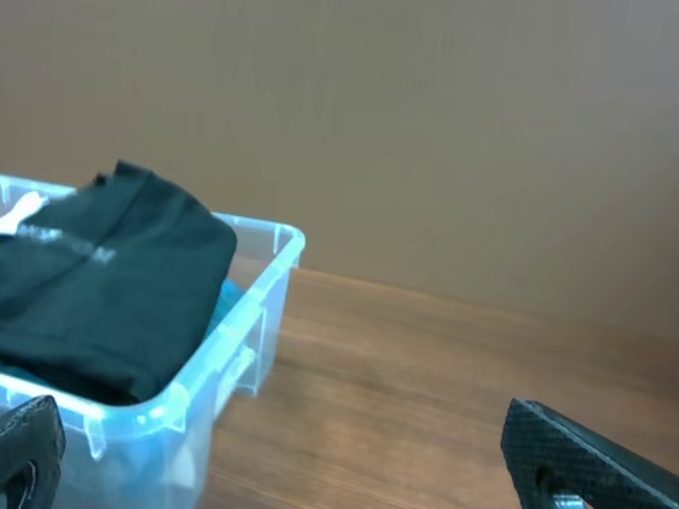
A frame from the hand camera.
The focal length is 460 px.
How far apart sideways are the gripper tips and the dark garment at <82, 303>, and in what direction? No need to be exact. Left: 133 millimeters
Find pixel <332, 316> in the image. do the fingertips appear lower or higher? Lower
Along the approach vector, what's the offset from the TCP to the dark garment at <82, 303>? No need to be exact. 173 millimeters
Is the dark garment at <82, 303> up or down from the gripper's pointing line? Down
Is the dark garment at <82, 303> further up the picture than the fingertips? Yes
